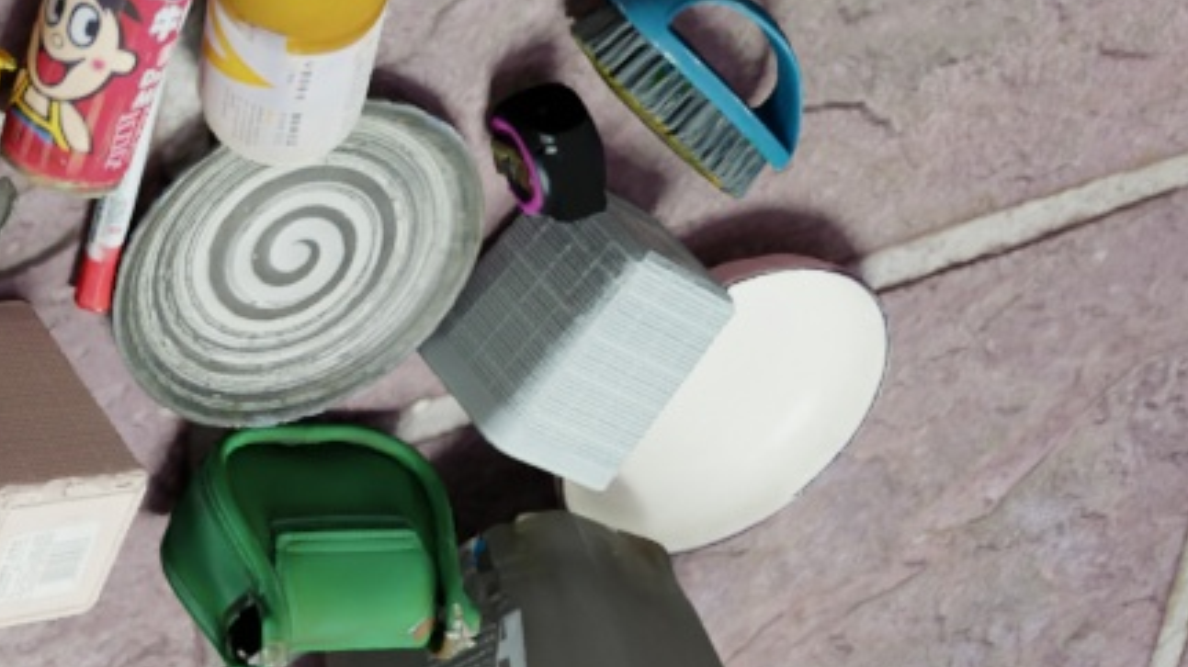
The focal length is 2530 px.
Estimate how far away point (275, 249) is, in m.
1.10
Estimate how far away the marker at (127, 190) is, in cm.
104.1
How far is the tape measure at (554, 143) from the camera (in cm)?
110.8
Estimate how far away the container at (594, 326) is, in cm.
116.8
